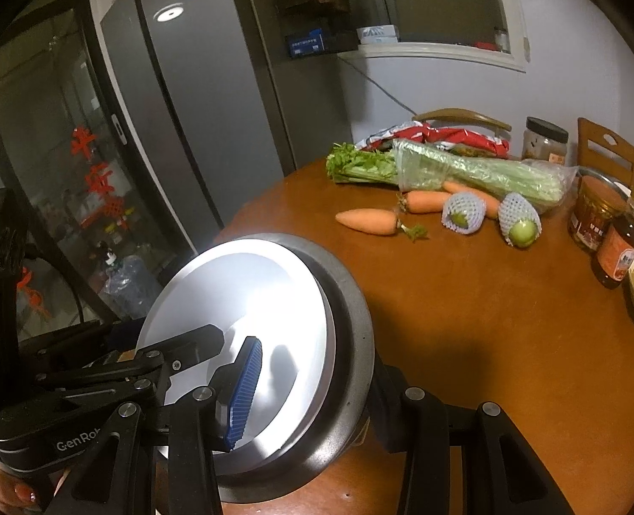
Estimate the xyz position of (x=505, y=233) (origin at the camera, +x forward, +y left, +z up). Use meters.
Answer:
(0.274, -0.243, 0.035)

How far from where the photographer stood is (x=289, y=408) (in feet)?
0.257

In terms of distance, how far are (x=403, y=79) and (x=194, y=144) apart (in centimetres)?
100.9

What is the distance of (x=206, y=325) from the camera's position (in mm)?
134

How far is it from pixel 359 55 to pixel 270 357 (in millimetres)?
1379

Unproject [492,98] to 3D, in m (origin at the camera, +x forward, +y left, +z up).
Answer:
(0.855, -0.828, 0.768)

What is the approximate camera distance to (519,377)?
0.540 feet

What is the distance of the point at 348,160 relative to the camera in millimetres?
403

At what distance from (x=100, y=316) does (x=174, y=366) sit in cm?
157.0

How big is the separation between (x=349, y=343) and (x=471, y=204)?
283 millimetres

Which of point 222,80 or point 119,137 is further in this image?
point 119,137

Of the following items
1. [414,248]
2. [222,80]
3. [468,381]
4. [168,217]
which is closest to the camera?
[468,381]

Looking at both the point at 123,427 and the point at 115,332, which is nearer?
the point at 123,427

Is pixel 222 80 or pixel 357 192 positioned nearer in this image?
pixel 357 192

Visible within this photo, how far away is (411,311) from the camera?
0.244m

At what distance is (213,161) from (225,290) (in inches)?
39.69

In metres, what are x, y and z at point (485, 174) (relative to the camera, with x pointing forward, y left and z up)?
(0.297, -0.234, 0.120)

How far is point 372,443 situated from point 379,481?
0.108ft

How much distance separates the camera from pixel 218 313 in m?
0.146

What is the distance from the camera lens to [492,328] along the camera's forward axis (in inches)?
8.20

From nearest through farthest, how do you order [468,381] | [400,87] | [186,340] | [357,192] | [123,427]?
1. [123,427]
2. [186,340]
3. [468,381]
4. [357,192]
5. [400,87]

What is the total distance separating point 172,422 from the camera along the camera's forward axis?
0.056 meters

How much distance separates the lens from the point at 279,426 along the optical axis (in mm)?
75
